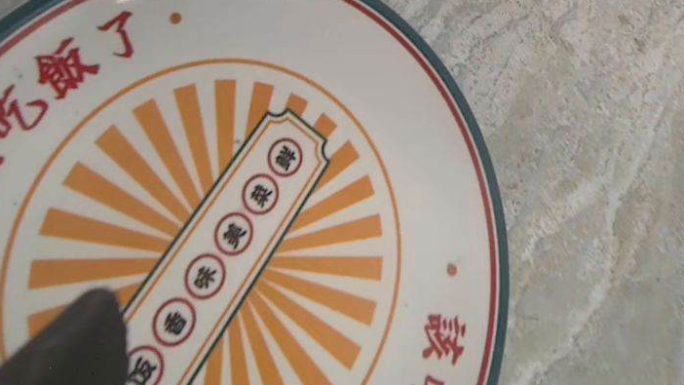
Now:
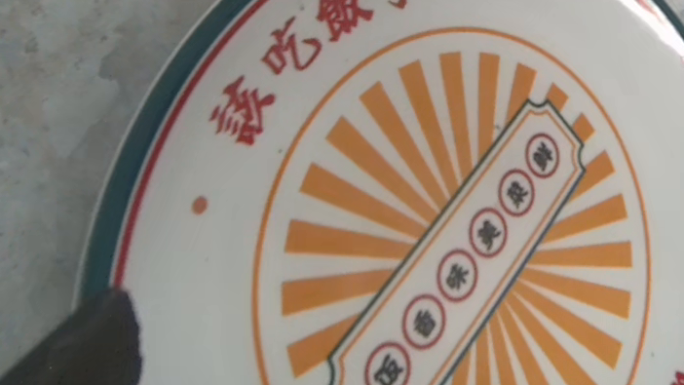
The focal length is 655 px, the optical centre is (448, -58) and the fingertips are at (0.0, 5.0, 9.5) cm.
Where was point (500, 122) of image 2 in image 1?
[240, 137]
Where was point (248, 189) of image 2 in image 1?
out of view
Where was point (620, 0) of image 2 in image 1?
[342, 12]
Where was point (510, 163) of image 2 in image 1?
[252, 170]
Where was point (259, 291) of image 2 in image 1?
[4, 328]
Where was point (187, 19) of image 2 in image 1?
out of view
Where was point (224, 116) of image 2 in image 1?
out of view
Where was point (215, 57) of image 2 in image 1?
out of view
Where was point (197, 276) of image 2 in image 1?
out of view
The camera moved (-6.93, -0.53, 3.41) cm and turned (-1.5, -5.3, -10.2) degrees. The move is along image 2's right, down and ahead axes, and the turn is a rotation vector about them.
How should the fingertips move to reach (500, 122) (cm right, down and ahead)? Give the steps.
Match in image 1: (240, 137)
Lens distortion: small
With the camera's turn undone = (240, 137) rotated by (1.5, 5.3, 10.2) degrees = (277, 80)
Shift in x = 277 - 500 = -223 px
Pixels from centre = 277 - 448 = -171 px
Depth = (focal length * move right - pixels from centre * move ahead) / shift = (655 * (-6.93) - (-171) * 3.41) / (-223) = (-4539.15 - (-583.11)) / (-223) = -3956.04 / (-223) = 17.7 cm
Right of the camera: about 1.4 cm
Down from the camera: about 4.6 cm
From the fingertips = (right, down, depth) - fingertips = (1.4, 4.6, 17.7) - (0.0, 5.0, 9.5) = (1.4, -0.4, 8.2) cm
Would closing now pinch that exact spot? no
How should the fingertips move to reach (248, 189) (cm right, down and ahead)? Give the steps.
Match in image 1: out of view, so can't triangulate
Depth by eye: about 14.9 cm
Right of the camera: about -4.5 cm
Down from the camera: about 5.3 cm
From the fingertips = (right, down, depth) - fingertips = (-4.5, 5.3, 14.9) - (0.0, 5.0, 9.5) = (-4.5, 0.3, 5.4) cm
Would closing now pinch that exact spot? no
